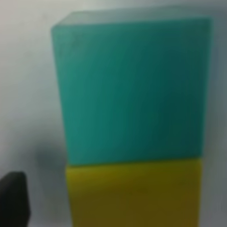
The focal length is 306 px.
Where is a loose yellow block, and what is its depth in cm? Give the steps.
Pixel: (133, 193)
Opposite edges: (68, 192), (199, 192)
Span in pixels = 199 - 68 = 131 px
Actual span: about 4.2 cm
Distance = focal length * actual span / span in pixels = 306 * 4.2 / 131 = 9.8 cm
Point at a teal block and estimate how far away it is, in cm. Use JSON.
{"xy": [131, 84], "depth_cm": 8.7}
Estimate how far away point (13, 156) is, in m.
0.131
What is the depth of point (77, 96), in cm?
8.7
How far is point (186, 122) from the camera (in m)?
0.093
